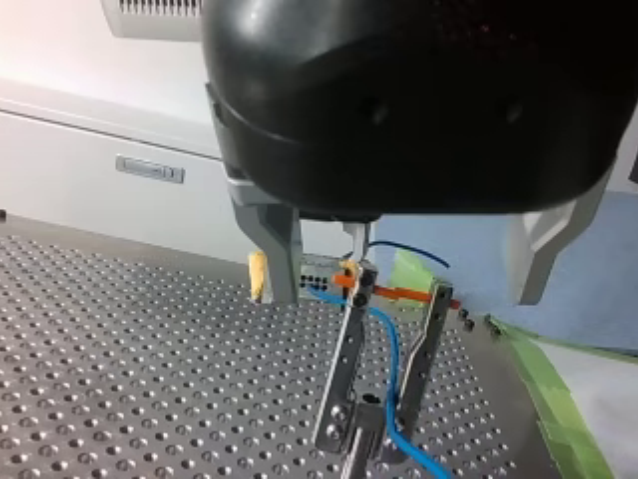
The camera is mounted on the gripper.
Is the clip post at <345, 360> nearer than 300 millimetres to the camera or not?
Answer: yes
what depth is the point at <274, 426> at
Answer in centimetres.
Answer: 38.2 centimetres
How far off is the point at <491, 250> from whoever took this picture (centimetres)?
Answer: 84.1 centimetres
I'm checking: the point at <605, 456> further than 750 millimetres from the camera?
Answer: no
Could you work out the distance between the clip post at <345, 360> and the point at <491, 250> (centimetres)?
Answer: 69.3 centimetres
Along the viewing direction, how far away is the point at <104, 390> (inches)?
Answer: 15.2 inches
